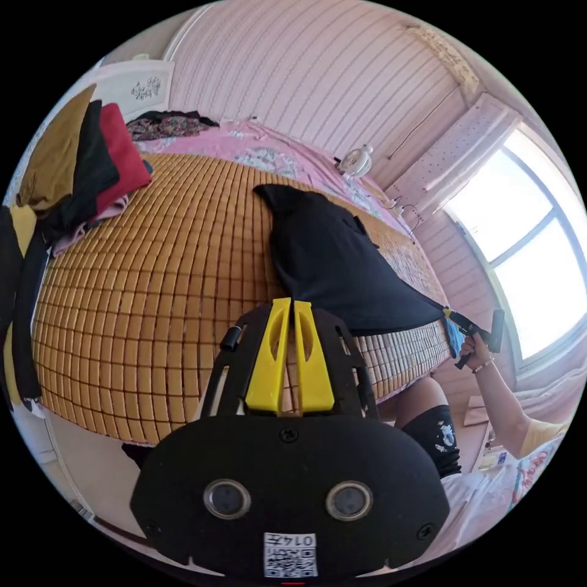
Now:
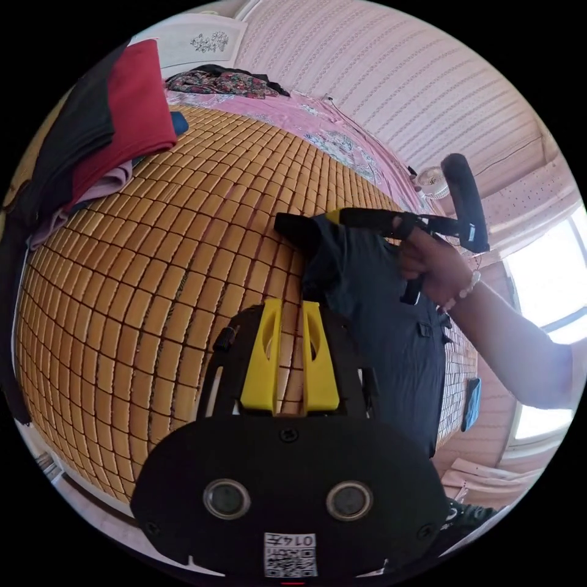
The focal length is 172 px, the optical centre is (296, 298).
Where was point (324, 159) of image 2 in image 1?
[250, 172]
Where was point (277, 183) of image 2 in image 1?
[217, 194]
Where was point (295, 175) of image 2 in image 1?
[228, 187]
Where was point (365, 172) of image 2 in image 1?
[286, 172]
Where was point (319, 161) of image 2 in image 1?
[246, 174]
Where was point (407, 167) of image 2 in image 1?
[333, 158]
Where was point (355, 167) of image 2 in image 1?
[277, 170]
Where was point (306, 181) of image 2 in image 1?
[237, 189]
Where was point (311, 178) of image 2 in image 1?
[240, 186]
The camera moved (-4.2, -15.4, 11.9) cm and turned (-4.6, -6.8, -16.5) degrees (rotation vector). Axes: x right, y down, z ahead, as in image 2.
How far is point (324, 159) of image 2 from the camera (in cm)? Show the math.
Match in image 1: (250, 172)
Lens distortion: too large to triangulate
Depth ≈ 37.4 cm
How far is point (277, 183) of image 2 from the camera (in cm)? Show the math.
Match in image 1: (217, 194)
Lens distortion: too large to triangulate
Depth ≈ 26.2 cm
